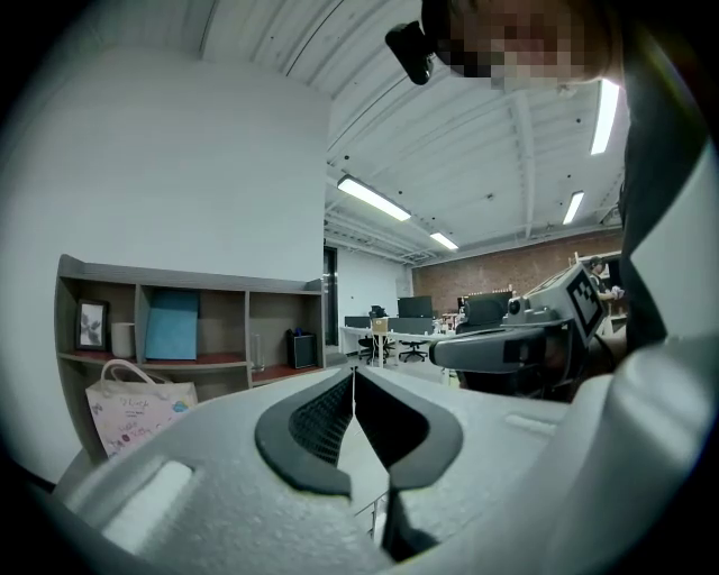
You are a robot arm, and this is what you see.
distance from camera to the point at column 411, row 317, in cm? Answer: ~259.3 centimeters
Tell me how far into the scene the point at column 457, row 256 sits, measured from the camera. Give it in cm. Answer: ~436.7 centimeters
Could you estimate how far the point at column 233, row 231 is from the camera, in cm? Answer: ~52.5 centimeters
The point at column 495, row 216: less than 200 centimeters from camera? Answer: no
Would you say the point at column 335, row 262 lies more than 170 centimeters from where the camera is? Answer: yes
